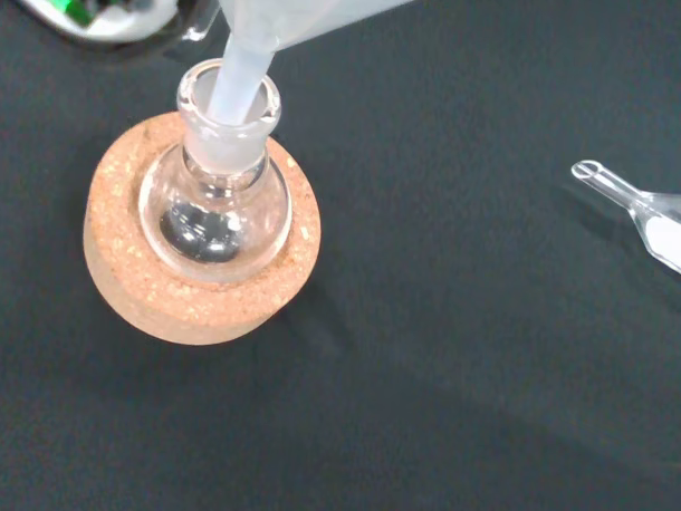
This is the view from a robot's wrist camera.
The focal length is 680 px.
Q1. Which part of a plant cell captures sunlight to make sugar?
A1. The chloroplast captures sunlight to make sugar.

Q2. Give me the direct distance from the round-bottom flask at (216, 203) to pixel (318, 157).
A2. Close to 0.090 m.

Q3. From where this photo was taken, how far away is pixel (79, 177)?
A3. Its depth is about 0.248 m.

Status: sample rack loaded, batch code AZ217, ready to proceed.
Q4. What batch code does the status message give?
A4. The batch code is AZ217.

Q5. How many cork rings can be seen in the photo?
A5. Just one

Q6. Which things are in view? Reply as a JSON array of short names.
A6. ["round glass flask", "cork ring", "translucent funnel", "small glass piece with a narrow tube", "dark tabletop"]

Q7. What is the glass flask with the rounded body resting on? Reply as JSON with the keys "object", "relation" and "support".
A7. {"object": "glass flask", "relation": "on", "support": "cork ring"}

